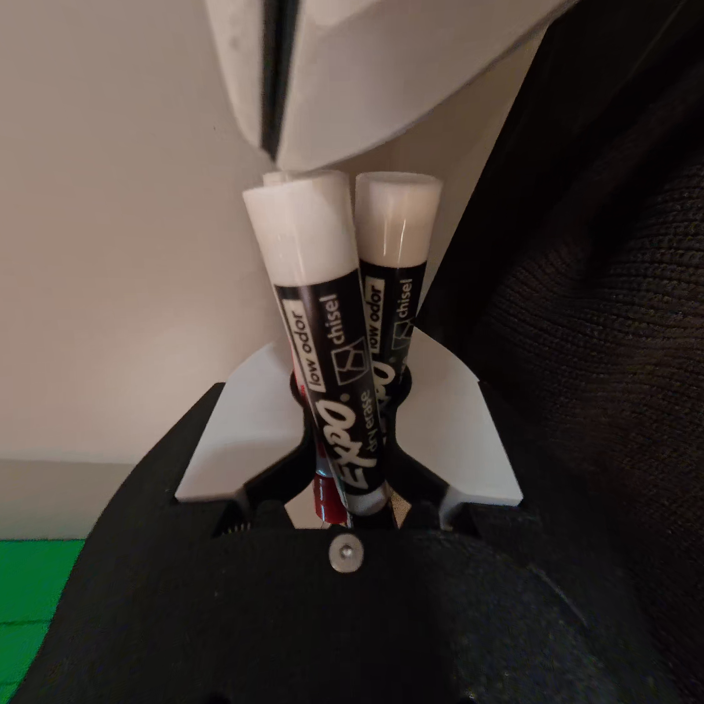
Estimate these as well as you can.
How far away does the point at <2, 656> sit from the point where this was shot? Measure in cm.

It's 15.7 centimeters away.

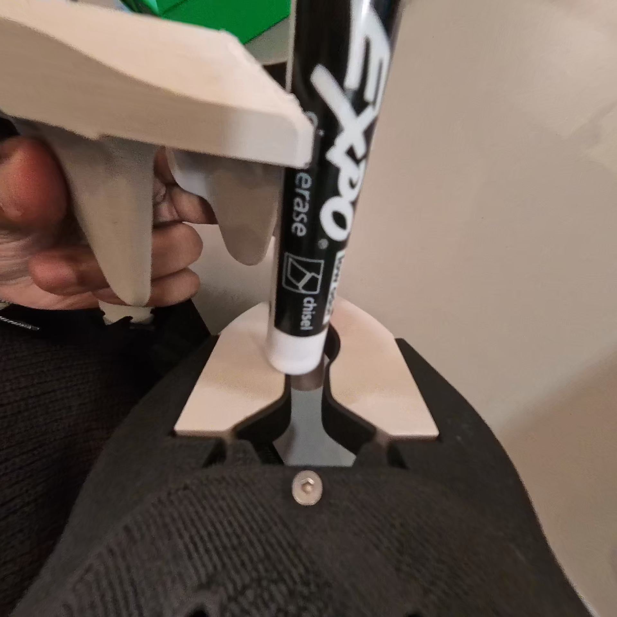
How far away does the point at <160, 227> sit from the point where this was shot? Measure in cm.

It's 11.5 centimeters away.

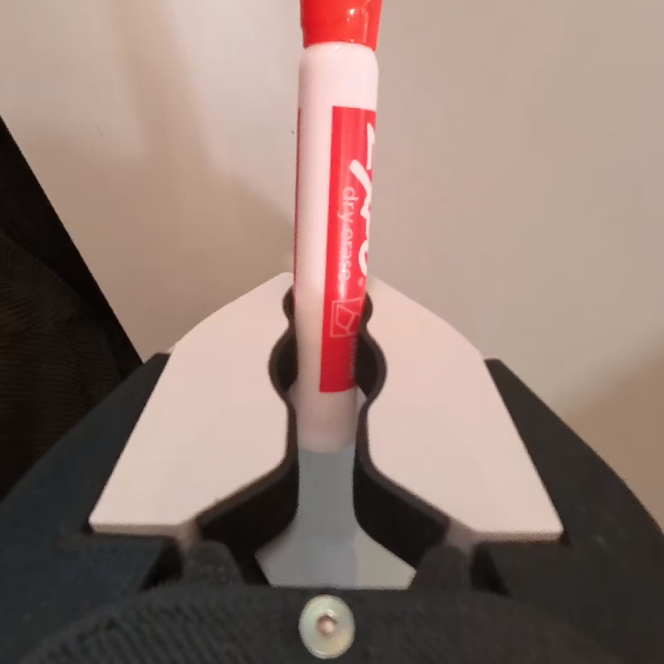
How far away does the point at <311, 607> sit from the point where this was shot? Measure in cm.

It's 5.4 centimeters away.

